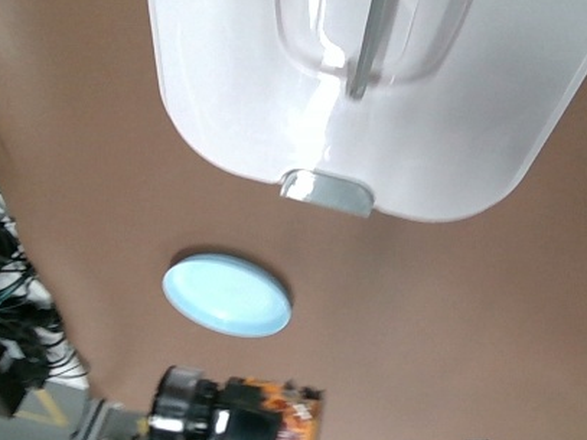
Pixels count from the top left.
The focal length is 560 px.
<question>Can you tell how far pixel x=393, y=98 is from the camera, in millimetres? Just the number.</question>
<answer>322</answer>
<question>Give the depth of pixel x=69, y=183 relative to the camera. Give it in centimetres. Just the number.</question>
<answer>71.7</answer>
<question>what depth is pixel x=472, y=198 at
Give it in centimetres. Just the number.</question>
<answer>36.2</answer>
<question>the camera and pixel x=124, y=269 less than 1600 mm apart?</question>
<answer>yes</answer>
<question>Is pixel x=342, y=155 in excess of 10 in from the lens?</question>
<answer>yes</answer>
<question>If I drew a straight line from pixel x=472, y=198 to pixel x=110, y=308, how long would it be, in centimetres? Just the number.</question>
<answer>73.6</answer>
